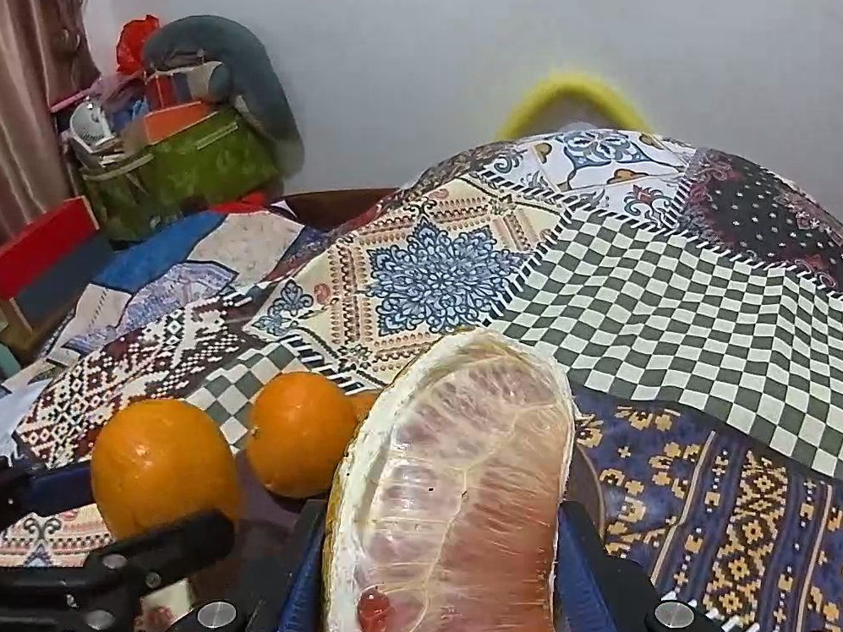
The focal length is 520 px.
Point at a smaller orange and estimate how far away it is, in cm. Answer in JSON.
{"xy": [302, 421], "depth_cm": 23.7}
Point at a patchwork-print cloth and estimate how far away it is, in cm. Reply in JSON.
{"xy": [767, 467], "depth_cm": 23.5}
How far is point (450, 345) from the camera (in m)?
0.13
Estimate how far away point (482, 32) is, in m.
1.11
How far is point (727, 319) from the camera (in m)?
0.32
